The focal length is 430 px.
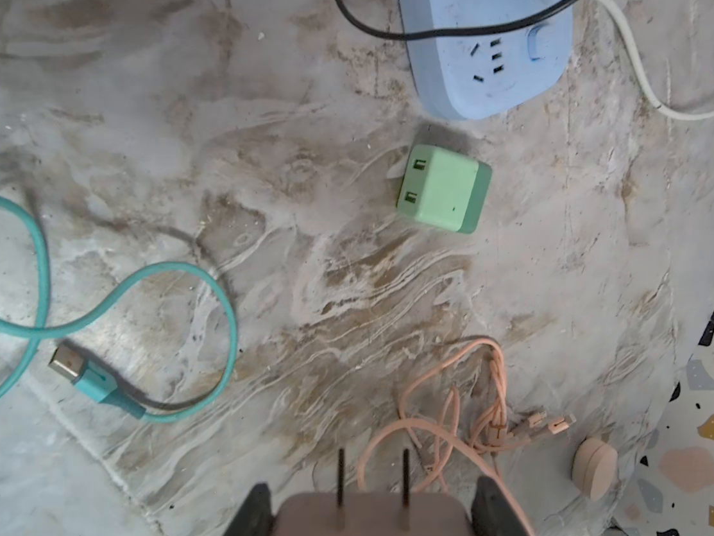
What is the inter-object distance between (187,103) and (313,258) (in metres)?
0.097

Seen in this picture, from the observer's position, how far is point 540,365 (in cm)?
37.7

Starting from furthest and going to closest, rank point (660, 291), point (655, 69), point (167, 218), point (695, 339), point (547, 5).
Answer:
point (695, 339)
point (660, 291)
point (655, 69)
point (547, 5)
point (167, 218)

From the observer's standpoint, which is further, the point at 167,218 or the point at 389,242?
the point at 389,242

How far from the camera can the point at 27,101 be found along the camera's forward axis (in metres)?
0.169

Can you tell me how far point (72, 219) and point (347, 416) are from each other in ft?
0.629

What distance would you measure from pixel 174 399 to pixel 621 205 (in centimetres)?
36.8

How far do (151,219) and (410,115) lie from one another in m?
0.148

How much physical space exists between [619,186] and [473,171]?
189 mm

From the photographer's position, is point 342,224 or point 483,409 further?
point 483,409

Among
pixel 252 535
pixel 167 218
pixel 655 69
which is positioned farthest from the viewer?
pixel 655 69

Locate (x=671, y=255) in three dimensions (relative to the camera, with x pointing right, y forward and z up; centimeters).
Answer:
(31.5, 42.7, 1.2)

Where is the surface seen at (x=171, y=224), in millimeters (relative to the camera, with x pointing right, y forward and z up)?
(-88, 206, 19)

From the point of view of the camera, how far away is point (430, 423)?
0.327 meters

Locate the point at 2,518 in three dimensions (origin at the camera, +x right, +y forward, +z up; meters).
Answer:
(-0.169, 0.210, -0.112)

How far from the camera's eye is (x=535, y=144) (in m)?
0.300

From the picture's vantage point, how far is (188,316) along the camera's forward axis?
0.730 feet

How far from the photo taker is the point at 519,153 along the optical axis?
0.295m

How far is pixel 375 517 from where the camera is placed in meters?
0.083

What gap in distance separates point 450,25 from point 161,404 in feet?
0.762

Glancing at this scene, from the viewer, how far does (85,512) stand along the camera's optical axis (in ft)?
0.746

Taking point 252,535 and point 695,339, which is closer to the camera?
point 252,535

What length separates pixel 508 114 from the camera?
0.281 meters
